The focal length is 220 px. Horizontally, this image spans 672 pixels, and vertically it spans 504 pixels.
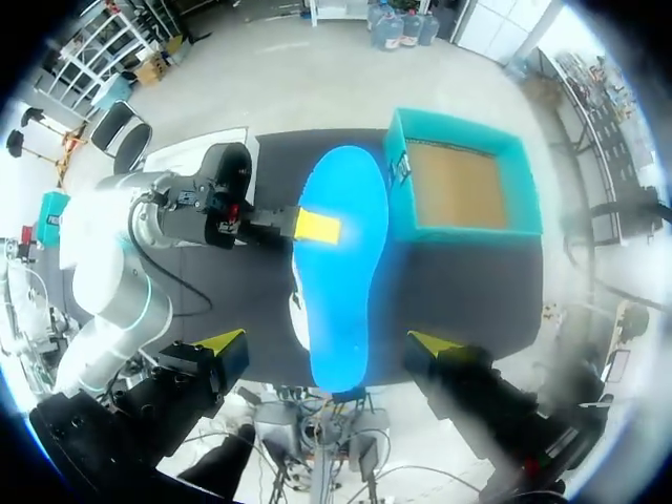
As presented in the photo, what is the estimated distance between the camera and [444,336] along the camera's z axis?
20.25 inches

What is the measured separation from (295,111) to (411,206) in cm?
140.9

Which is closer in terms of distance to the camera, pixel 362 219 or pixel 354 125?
pixel 362 219

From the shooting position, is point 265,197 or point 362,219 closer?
point 362,219

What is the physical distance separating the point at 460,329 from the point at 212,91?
2.39 metres

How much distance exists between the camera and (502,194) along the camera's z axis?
52.6 centimetres

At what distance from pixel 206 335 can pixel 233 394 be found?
1105 mm

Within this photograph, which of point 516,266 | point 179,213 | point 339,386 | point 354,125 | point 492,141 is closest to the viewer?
point 179,213

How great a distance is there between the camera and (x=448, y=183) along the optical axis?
0.54 m

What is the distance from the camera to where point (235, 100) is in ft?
4.56

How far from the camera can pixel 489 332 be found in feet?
1.67

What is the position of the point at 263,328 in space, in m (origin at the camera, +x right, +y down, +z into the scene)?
(-0.170, 0.192, 0.528)

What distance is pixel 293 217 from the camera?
0.18m

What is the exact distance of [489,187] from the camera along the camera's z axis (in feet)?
1.74

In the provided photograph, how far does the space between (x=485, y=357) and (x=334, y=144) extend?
0.60 m

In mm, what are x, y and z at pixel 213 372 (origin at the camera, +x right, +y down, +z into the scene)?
(-45, 46, 69)

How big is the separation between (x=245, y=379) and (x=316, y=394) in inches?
31.31

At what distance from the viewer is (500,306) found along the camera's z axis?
0.51 m

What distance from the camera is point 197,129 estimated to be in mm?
1372

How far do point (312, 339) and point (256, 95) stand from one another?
189.4 cm

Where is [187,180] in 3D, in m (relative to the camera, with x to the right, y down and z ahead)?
(-0.142, -0.073, 0.181)

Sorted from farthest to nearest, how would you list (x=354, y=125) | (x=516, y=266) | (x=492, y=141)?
(x=354, y=125)
(x=516, y=266)
(x=492, y=141)

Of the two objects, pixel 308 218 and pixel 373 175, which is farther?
pixel 373 175
